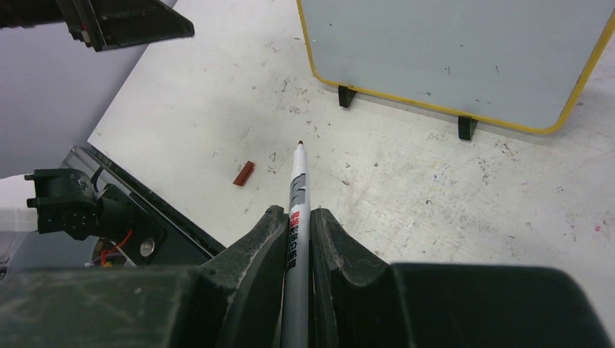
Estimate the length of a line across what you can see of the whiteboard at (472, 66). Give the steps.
Actual size ≈ 29.7 cm
Endpoints: (311, 66), (593, 66)
Apparent size = 593 − 311 = 282 px
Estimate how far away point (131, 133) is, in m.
0.63
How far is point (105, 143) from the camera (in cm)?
66.0
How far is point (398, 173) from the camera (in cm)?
38.1
